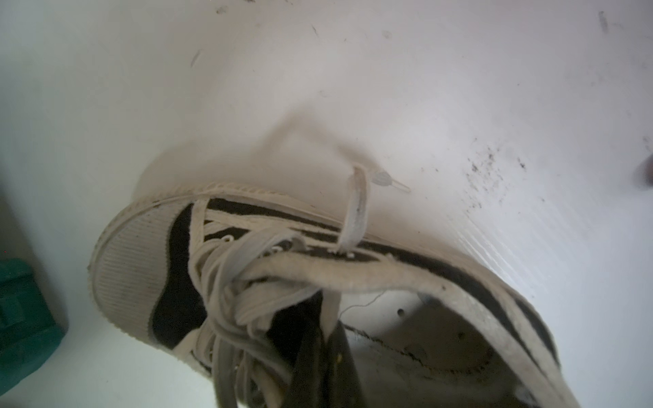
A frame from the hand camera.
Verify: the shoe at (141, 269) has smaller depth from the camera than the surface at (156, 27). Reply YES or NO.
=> YES
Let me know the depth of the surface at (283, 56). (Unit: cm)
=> 14.6
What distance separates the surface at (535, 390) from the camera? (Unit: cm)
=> 7.6
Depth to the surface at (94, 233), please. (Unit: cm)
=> 15.8
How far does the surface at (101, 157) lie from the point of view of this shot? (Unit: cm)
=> 15.7
